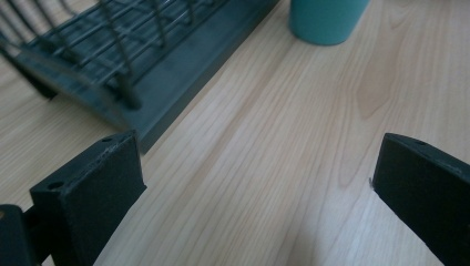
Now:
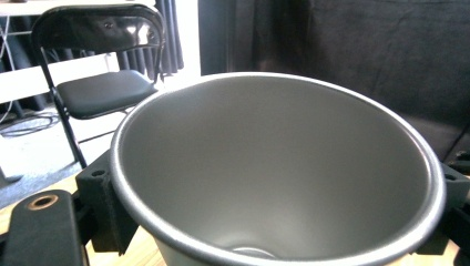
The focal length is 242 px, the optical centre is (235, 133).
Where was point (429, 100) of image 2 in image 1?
out of view
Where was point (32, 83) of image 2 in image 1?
out of view
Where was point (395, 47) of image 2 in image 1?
out of view
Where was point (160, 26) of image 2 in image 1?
out of view
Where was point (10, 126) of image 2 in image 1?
out of view
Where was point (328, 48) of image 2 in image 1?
out of view
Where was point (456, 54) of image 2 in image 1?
out of view
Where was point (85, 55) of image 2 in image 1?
out of view
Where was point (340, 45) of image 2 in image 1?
out of view
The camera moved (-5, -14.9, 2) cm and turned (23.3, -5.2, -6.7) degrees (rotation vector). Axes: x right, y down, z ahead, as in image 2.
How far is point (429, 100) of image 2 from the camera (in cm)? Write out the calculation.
Same point in image 1: out of view, so can't triangulate
Estimated depth ≈ 98.4 cm
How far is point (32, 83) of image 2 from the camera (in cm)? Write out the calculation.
Same point in image 1: out of view, so can't triangulate
Estimated depth ≈ 152.0 cm
